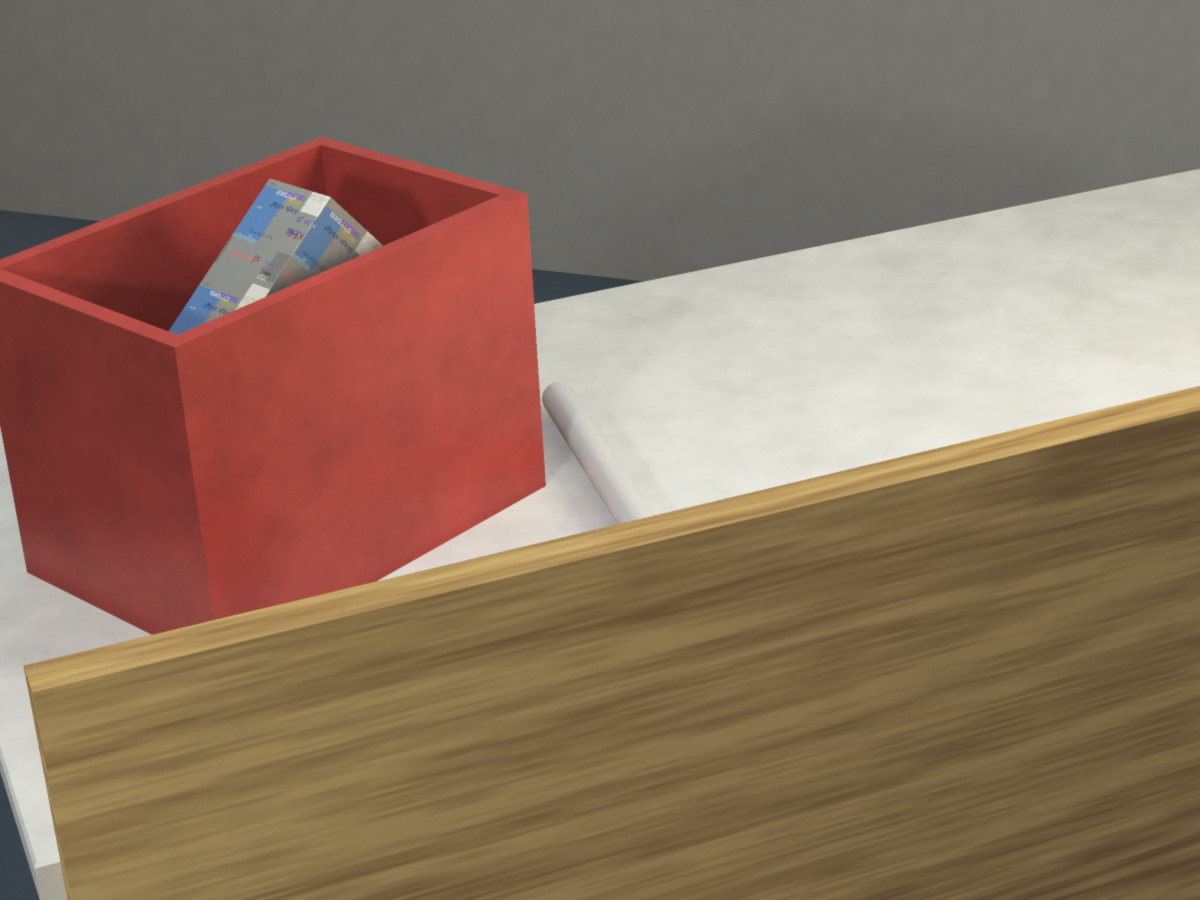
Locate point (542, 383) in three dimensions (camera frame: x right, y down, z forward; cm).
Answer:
(-4.4, -5.1, 179.5)

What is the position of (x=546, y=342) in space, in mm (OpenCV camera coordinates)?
(-43, -86, 1863)

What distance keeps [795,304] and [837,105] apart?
212.9cm

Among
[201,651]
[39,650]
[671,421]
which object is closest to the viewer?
[201,651]

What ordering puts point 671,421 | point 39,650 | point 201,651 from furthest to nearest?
point 671,421, point 39,650, point 201,651

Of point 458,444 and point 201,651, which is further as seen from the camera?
point 458,444

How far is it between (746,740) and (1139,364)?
0.89 meters

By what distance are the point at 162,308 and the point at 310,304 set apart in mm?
199

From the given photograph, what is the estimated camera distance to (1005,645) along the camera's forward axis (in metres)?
1.01

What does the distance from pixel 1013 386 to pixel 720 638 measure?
0.85 m

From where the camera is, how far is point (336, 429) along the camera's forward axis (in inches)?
57.81

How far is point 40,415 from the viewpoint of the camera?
1479 millimetres

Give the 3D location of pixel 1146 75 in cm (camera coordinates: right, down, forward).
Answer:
(88.0, -60.3, 374.9)

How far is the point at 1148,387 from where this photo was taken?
1.74 meters

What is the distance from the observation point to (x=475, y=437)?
157.3 centimetres

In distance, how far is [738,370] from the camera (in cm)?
180.0

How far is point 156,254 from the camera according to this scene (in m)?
1.56

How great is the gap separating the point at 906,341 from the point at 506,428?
39.3 cm

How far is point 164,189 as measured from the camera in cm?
457.6

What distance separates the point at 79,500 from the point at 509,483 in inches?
11.73

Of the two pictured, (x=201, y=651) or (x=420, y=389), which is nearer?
(x=201, y=651)

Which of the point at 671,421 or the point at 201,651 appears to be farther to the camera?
the point at 671,421

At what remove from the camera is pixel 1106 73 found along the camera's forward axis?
3772mm
